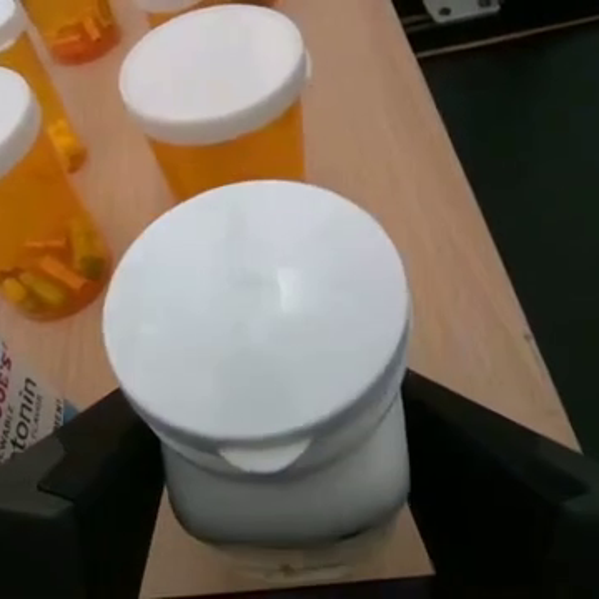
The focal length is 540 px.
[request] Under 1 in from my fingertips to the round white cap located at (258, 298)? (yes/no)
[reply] No
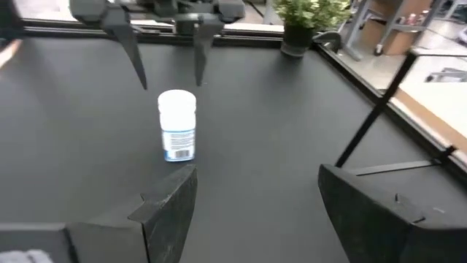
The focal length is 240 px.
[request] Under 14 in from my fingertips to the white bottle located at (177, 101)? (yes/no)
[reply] Yes
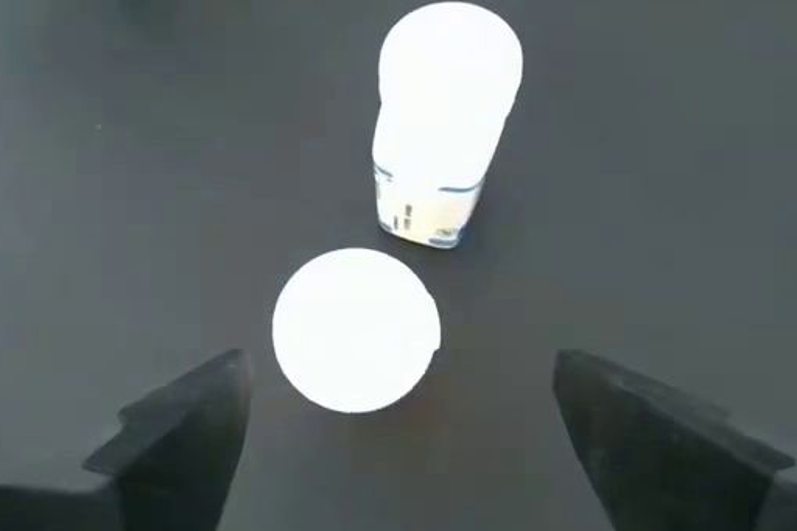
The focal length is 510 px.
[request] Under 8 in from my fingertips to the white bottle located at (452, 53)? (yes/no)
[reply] Yes
